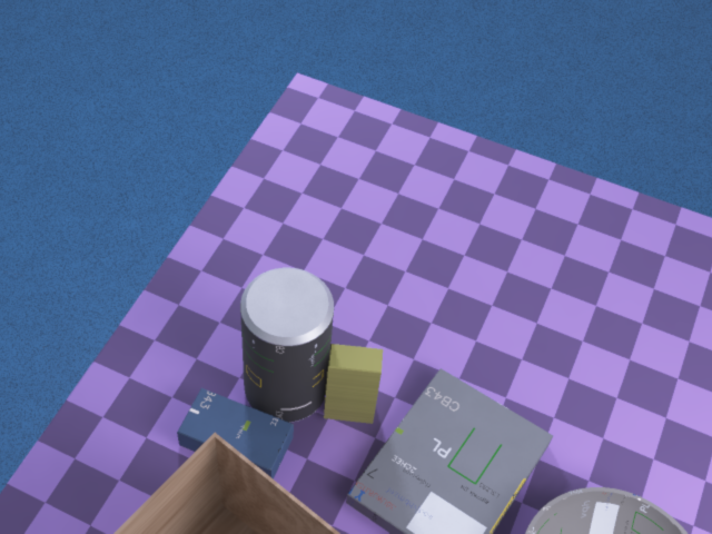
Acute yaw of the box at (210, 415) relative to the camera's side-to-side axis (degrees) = 21
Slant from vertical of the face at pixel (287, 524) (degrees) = 0
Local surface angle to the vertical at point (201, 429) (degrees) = 90
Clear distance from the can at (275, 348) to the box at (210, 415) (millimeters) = 5
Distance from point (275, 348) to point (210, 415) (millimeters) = 101
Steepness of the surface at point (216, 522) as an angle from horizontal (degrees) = 0
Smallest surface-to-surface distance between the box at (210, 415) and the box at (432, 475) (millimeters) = 57
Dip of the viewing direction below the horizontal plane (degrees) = 54
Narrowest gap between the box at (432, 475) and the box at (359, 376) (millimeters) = 20
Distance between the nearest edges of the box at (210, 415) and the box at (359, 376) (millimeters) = 29
